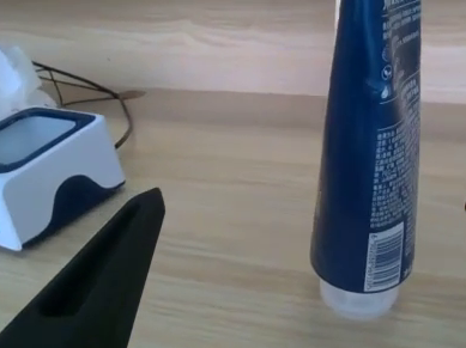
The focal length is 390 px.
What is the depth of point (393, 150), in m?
0.155
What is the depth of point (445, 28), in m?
0.470
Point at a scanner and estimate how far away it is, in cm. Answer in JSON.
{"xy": [11, 174], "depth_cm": 26.3}
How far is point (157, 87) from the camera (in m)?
0.627
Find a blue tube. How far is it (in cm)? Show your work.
Location: (373, 156)
Edges: (322, 155), (419, 161)
Size in pixels = sqrt((419 - 322)^2 + (161 - 155)^2) = 97 px
True size ≈ 4.2 cm
Depth = focal length * true size / size in pixels = 390 * 4.2 / 97 = 16.9 cm
